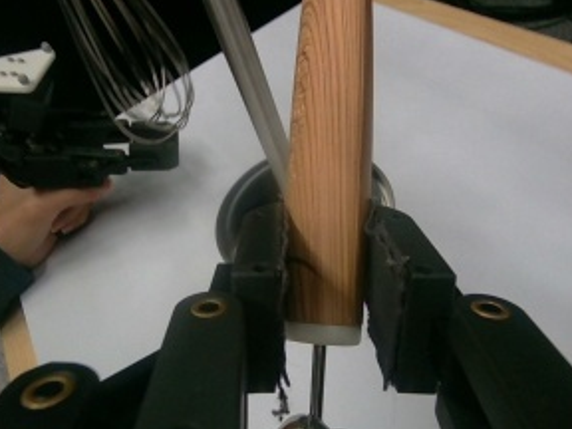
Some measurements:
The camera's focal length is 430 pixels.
From the viewpoint of this photo, pixel (28,366) is 340 mm away.
Of pixel (302,368) and pixel (304,183), the camera is farther from pixel (302,368).
The camera's distance to pixel (370,231) comes out to 96 mm.
Pixel (122,302) sits 348 mm from the camera.
The camera's distance to pixel (505,322) comes out to 68 mm.
The camera is separated from pixel (48,30) by 1111 mm.
